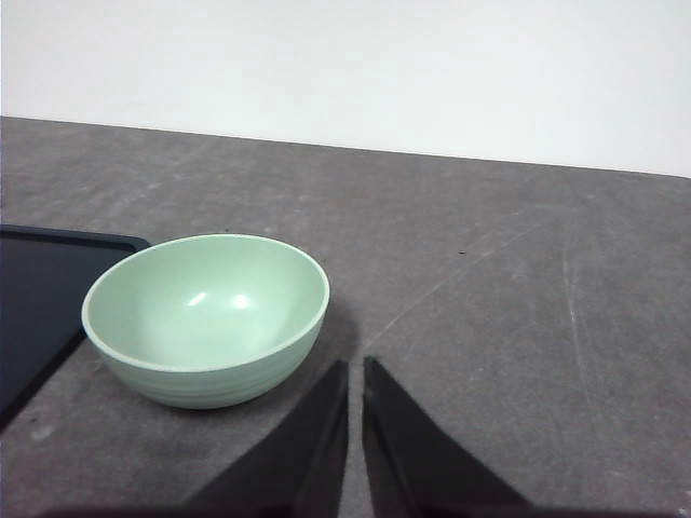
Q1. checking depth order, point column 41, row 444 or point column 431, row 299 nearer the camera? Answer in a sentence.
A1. For point column 41, row 444 versus point column 431, row 299, closer to the camera is point column 41, row 444.

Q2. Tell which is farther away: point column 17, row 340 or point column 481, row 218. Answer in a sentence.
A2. Of point column 17, row 340 and point column 481, row 218, the camera is farther from point column 481, row 218.

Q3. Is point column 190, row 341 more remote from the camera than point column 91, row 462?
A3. Yes

